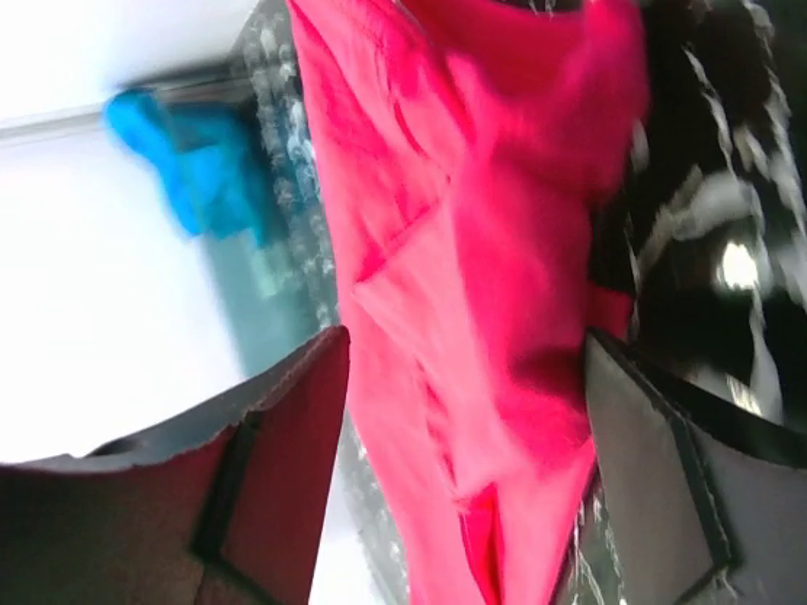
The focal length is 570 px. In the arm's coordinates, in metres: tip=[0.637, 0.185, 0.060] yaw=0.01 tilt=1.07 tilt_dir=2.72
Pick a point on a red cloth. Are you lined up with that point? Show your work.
Red cloth: pixel (470, 117)
Where the gripper would land, going straight down: (576, 295)
Gap right in the picture ≈ -0.007 m
Gap up in the picture ≈ 0.055 m
Picture right, in the arm's axes = (cos(yaw), sin(yaw)) = (cos(0.01), sin(0.01)) = (1.000, 0.010)
Picture up, in the arm's axes = (-sin(yaw), cos(yaw)) = (-0.010, 1.000)
Move = gap right * picture right + gap up * picture up = -0.007 * (1.000, 0.010) + 0.055 * (-0.010, 1.000) = (-0.008, 0.055) m
Goal = tip + move = (0.637, 0.185) + (-0.008, 0.055) = (0.629, 0.240) m
Length of the move = sqrt((-0.008)^2 + 0.055^2) = 0.056 m
Lined up (within 0.02 m)? 0.056 >= 0.02, so no
